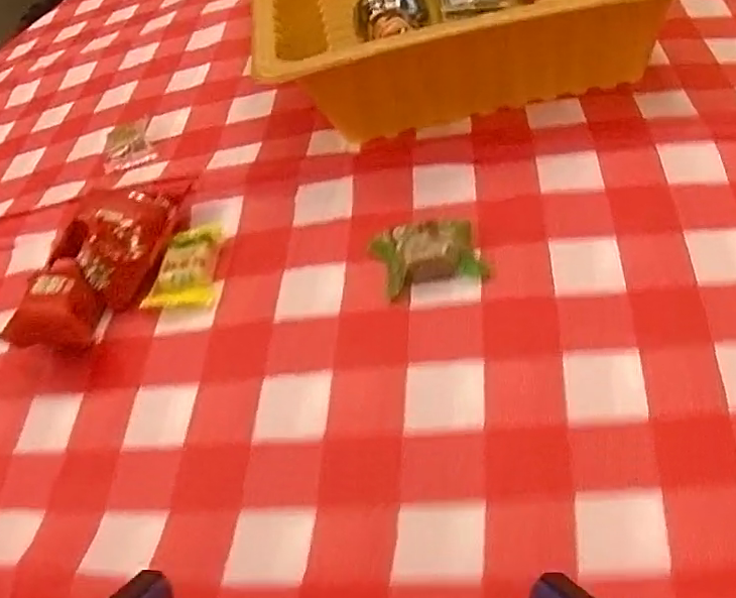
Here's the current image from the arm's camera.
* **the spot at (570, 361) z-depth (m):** 0.256
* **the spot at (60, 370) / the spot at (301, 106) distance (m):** 0.199
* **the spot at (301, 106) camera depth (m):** 0.417
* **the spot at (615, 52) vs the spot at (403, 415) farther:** spot at (615, 52)
